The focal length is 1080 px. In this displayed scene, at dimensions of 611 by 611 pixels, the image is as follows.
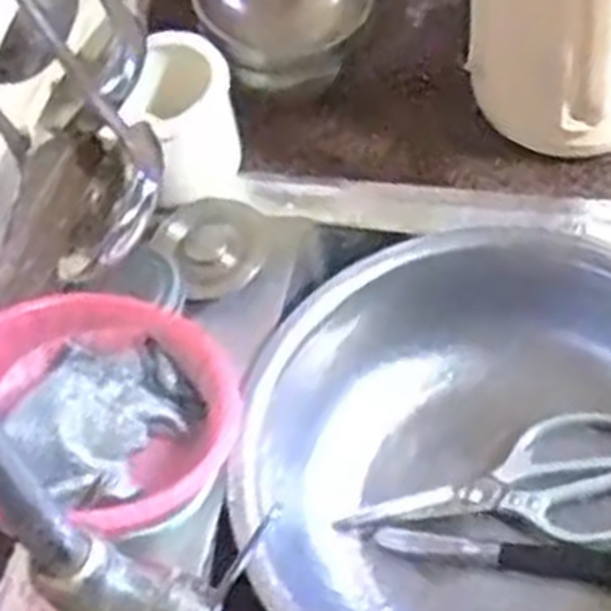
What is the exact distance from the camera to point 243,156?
32.69 inches

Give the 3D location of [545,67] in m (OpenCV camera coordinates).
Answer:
(0.167, -0.166, 0.734)

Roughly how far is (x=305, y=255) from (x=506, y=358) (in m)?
0.17

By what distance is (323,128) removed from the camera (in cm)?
81.6

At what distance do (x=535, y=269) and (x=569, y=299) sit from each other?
0.105 ft

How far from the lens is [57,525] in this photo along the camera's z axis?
1.781 ft

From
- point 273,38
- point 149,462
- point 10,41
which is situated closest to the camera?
point 10,41

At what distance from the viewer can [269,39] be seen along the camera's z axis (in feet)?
2.84

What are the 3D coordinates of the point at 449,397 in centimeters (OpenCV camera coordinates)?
(10.3, 6.6, 76.9)

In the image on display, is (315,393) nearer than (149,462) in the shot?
No

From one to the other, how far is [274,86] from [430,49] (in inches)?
4.70

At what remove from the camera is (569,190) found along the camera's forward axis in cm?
77.7

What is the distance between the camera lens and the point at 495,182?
0.79 meters

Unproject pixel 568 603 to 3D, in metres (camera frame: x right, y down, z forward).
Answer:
(0.172, 0.195, 0.707)

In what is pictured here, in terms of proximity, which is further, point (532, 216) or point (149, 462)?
point (532, 216)

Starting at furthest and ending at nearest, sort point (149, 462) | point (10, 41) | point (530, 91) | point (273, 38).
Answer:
point (273, 38) > point (530, 91) > point (149, 462) > point (10, 41)

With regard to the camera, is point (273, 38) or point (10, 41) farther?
point (273, 38)

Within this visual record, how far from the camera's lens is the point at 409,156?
80.9 centimetres

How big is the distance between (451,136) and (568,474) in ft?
0.86

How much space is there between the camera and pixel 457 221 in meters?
0.79

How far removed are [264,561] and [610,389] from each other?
10.71 inches

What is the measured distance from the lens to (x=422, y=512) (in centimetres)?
75.0
